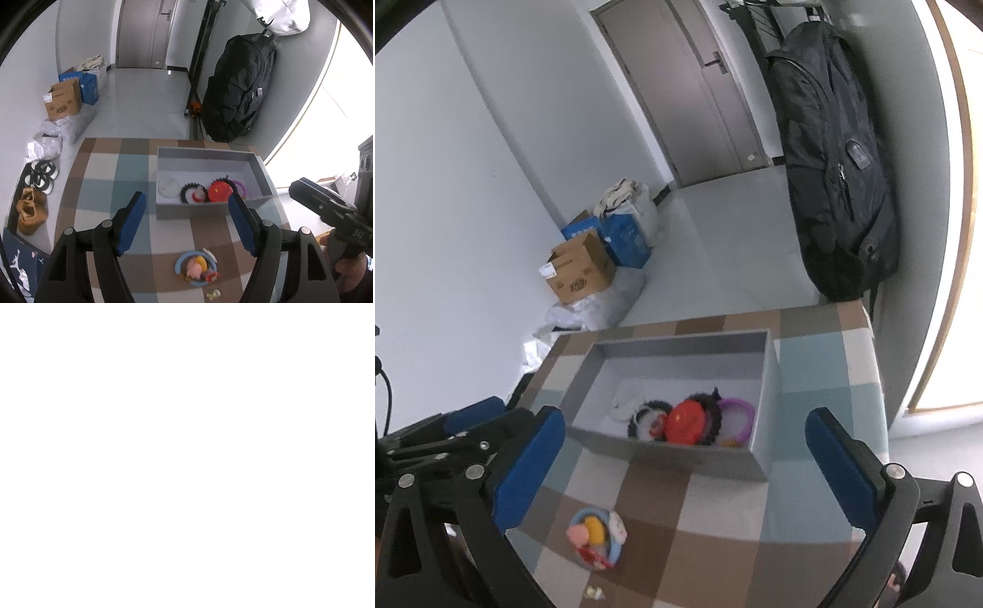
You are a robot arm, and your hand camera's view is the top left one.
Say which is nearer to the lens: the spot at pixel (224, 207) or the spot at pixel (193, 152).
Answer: the spot at pixel (224, 207)
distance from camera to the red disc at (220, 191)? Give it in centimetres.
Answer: 23 cm
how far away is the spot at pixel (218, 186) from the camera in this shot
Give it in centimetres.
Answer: 24 cm
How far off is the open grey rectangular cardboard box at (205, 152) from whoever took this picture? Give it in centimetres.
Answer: 24 cm
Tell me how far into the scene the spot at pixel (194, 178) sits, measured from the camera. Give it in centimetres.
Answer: 27 cm
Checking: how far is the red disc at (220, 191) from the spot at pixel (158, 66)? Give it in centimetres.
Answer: 240 cm
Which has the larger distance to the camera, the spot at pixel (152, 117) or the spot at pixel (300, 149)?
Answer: the spot at pixel (152, 117)
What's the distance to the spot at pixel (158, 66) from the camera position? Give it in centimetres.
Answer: 198 cm
